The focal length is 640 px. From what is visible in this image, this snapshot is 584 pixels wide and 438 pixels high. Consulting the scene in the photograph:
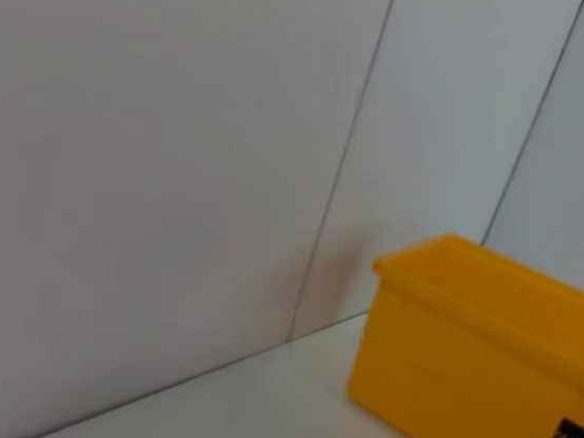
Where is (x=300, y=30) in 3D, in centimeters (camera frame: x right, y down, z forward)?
(0.5, -11.6, 39.6)

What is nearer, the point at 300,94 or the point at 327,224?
the point at 300,94

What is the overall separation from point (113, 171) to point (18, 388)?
0.431 feet

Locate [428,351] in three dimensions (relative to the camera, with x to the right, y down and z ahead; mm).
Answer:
(96, 93, 447)

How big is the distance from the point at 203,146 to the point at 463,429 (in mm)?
263

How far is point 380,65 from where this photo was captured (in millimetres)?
474

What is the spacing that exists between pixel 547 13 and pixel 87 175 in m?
0.551

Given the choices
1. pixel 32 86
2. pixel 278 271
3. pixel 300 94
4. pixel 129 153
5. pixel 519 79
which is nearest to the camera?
pixel 32 86

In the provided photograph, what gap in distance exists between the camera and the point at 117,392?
414 mm

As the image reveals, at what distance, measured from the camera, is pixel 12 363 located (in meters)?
0.339

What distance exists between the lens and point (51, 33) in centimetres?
27.7

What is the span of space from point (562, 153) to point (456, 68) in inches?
11.40

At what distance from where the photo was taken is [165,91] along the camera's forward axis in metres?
0.337

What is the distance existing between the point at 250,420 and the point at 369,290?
8.54 inches

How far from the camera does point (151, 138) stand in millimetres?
343

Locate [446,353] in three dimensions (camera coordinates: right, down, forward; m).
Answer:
(0.106, 0.093, 0.439)

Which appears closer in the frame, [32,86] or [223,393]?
[32,86]

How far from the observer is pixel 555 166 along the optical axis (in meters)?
0.794

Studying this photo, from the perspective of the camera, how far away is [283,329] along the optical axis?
53.5cm

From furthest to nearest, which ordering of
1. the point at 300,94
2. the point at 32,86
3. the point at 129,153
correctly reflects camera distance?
the point at 300,94 > the point at 129,153 > the point at 32,86

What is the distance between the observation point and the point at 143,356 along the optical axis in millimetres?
417

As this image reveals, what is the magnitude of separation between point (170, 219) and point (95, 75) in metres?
0.105

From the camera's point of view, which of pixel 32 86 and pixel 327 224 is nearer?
pixel 32 86
